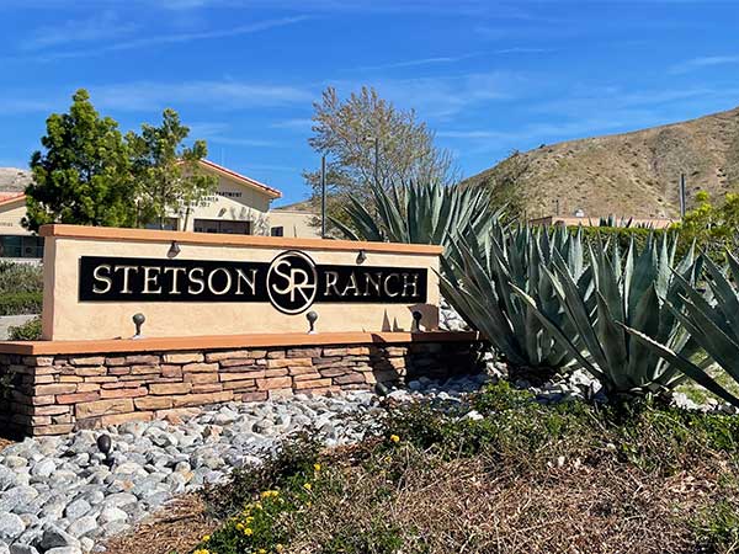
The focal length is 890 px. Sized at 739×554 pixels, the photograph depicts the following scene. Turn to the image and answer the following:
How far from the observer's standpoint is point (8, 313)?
64.1 feet

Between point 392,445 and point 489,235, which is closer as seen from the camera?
point 392,445

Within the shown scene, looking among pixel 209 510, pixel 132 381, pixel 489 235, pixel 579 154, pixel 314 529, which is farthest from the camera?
pixel 579 154

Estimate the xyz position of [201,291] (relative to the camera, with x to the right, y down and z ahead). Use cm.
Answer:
(-152, 13, 816)

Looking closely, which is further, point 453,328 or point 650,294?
point 453,328

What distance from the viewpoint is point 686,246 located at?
15.3 meters

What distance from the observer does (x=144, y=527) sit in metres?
4.97

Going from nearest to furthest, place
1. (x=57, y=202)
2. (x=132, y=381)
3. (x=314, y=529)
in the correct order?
1. (x=314, y=529)
2. (x=132, y=381)
3. (x=57, y=202)

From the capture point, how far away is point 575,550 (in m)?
3.92

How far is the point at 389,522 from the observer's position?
13.9 ft

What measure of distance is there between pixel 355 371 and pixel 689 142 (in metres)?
68.6

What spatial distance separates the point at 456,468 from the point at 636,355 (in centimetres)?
215

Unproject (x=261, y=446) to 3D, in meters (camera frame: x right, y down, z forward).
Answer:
(-0.76, 1.21, 6.38)

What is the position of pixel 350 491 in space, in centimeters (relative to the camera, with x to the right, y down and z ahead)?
(-10, 113, 469)

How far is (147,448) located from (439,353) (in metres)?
3.39

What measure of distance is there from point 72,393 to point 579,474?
4.32m

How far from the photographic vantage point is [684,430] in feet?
15.9

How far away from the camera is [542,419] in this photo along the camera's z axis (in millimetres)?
5405

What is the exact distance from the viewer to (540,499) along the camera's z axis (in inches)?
174

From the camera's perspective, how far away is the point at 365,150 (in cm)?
3403

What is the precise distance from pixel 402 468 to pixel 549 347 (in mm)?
3395

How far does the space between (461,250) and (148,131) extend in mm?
23974

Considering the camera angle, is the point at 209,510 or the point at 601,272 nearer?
the point at 209,510
